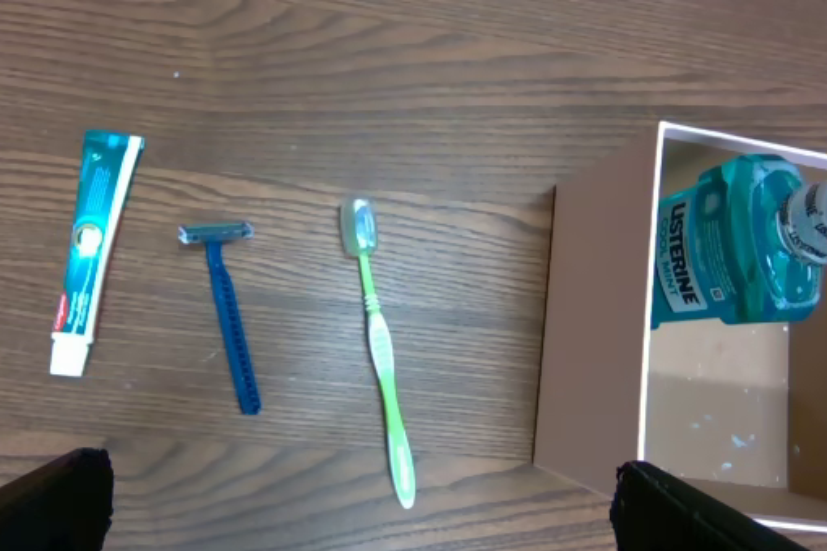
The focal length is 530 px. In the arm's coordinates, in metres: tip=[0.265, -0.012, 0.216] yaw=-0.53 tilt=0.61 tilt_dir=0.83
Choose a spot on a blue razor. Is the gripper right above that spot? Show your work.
Blue razor: at (229, 316)
Where the gripper would land: (302, 399)
Error right in the image: about -0.044 m
Error up in the image: about 0.048 m
Image right, in the arm's axes = (cos(yaw), sin(yaw)) = (cos(-0.53), sin(-0.53)) = (0.863, -0.506)
Image up, in the arm's axes = (-sin(yaw), cos(yaw)) = (0.506, 0.863)
Move = error right * image right + error up * image up = -0.044 * (0.863, -0.506) + 0.048 * (0.506, 0.863) = (-0.014, 0.064) m
Goal = tip + move = (0.265, -0.012) + (-0.014, 0.064) = (0.251, 0.052) m
Distance to move = sqrt((-0.014)^2 + 0.064^2) = 0.066 m
Lined up (within 0.02 m)? 0.066 >= 0.02, so no
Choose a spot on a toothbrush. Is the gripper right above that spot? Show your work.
Toothbrush: at (383, 357)
Where the gripper would land: (302, 399)
Error right in the image: about 0.048 m
Error up in the image: about 0.026 m
Image right, in the arm's axes = (cos(yaw), sin(yaw)) = (cos(-0.53), sin(-0.53)) = (0.863, -0.506)
Image up, in the arm's axes = (-sin(yaw), cos(yaw)) = (0.506, 0.863)
Move = error right * image right + error up * image up = 0.048 * (0.863, -0.506) + 0.026 * (0.506, 0.863) = (0.055, -0.002) m
Goal = tip + move = (0.265, -0.012) + (0.055, -0.002) = (0.320, -0.014) m
Distance to move = sqrt(0.055^2 + (-0.002)^2) = 0.055 m
Lined up (within 0.02 m)? 0.055 >= 0.02, so no
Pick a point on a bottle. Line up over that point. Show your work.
Bottle: at (732, 243)
Where the gripper would land: (302, 399)
Error right in the image: about 0.188 m
Error up in the image: about 0.077 m
Image right, in the arm's axes = (cos(yaw), sin(yaw)) = (cos(-0.53), sin(-0.53)) = (0.863, -0.506)
Image up, in the arm's axes = (-sin(yaw), cos(yaw)) = (0.506, 0.863)
Move = error right * image right + error up * image up = 0.188 * (0.863, -0.506) + 0.077 * (0.506, 0.863) = (0.201, -0.029) m
Goal = tip + move = (0.265, -0.012) + (0.201, -0.029) = (0.466, -0.041) m
Distance to move = sqrt(0.201^2 + (-0.029)^2) = 0.203 m
Lined up to begin with (within 0.02 m)? 0.203 >= 0.02, so no
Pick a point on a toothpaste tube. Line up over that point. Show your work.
Toothpaste tube: at (93, 252)
Where the gripper would land: (302, 399)
Error right in the image: about -0.118 m
Error up in the image: about 0.081 m
Image right, in the arm's axes = (cos(yaw), sin(yaw)) = (cos(-0.53), sin(-0.53)) = (0.863, -0.506)
Image up, in the arm's axes = (-sin(yaw), cos(yaw)) = (0.506, 0.863)
Move = error right * image right + error up * image up = -0.118 * (0.863, -0.506) + 0.081 * (0.506, 0.863) = (-0.061, 0.130) m
Goal = tip + move = (0.265, -0.012) + (-0.061, 0.130) = (0.204, 0.118) m
Distance to move = sqrt((-0.061)^2 + 0.130^2) = 0.144 m
Lined up to begin with (within 0.02 m)? 0.144 >= 0.02, so no
